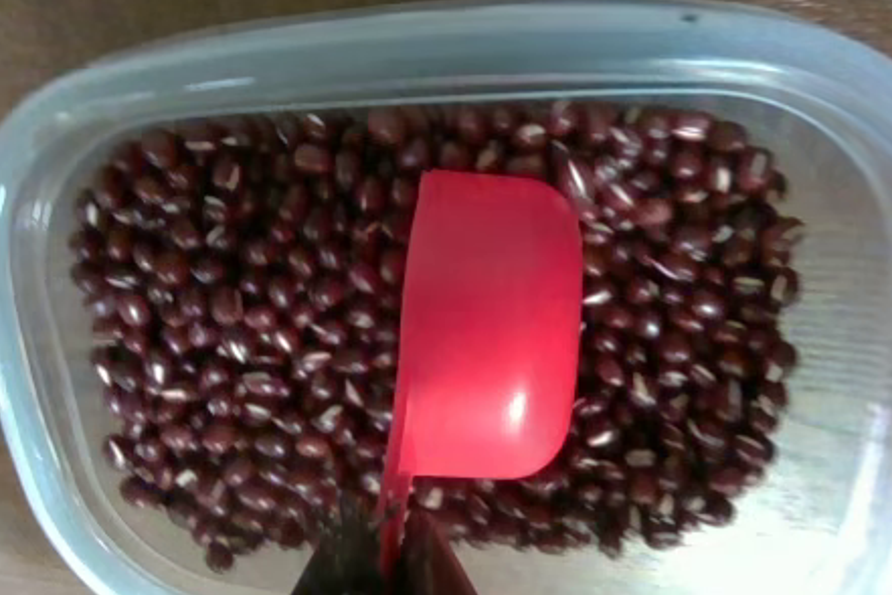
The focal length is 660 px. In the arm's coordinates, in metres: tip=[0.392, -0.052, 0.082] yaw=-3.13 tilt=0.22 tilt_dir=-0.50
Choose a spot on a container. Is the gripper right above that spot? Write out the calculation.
Container: at (785, 585)
Going straight down, the gripper lands at: (461, 325)
Error right in the picture ≈ 0.096 m
Error up in the picture ≈ -0.072 m
Picture right, in the arm's axes = (cos(yaw), sin(yaw)) = (cos(-3.13), sin(-3.13)) = (-1.000, -0.012)
Picture up, in the arm's axes = (-sin(yaw), cos(yaw)) = (0.012, -1.000)
Move = error right × picture right + error up × picture up = 0.096 × (-1.000, -0.012) + (-0.072) × (0.012, -1.000) = (-0.097, 0.071) m
New position = tip + move = (0.392, -0.052) + (-0.097, 0.071) = (0.295, 0.019) m
Distance to move = √((-0.097)² + 0.071²) = 0.120 m
Lined up (within 0.02 m)? 0.120 ≥ 0.02, so no
